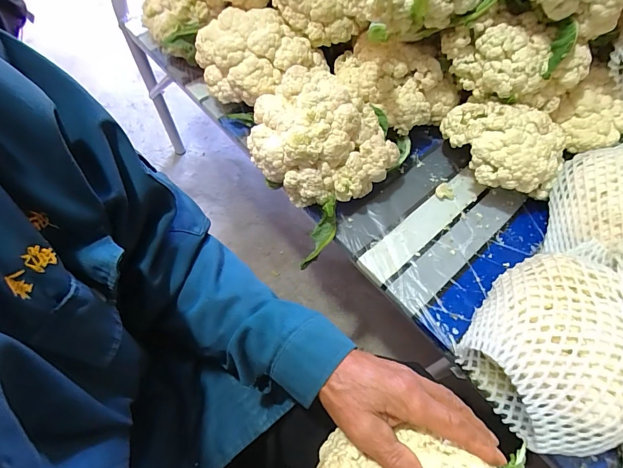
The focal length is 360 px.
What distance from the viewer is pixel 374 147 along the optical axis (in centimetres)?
48.7

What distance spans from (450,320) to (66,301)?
408 millimetres

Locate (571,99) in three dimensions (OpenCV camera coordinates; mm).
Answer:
(386, -199, 519)

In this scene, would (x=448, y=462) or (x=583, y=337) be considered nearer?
(x=448, y=462)

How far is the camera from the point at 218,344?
1.077 ft

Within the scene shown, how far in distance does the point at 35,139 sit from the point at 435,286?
44.0 centimetres

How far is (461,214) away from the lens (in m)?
0.54

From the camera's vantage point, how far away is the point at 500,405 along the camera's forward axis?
40.0 cm

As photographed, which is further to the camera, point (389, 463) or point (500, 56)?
point (500, 56)

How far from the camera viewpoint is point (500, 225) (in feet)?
1.74

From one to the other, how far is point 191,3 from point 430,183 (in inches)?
18.27

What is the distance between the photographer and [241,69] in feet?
1.76

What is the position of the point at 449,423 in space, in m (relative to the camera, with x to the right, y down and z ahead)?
(0.104, 0.141, 0.267)

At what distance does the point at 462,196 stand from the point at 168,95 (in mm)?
959

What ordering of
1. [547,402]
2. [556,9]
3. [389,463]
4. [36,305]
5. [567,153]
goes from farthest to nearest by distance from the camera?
[567,153]
[556,9]
[547,402]
[389,463]
[36,305]

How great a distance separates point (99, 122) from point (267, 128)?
26.3 cm

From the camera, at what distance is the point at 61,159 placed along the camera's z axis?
232mm

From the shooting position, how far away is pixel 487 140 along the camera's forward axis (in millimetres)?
481

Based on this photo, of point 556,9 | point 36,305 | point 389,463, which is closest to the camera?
point 36,305

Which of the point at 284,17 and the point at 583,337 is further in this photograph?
the point at 284,17

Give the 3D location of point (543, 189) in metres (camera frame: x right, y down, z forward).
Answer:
(0.331, -0.062, 0.501)

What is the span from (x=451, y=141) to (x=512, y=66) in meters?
0.12

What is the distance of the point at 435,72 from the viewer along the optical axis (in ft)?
1.68
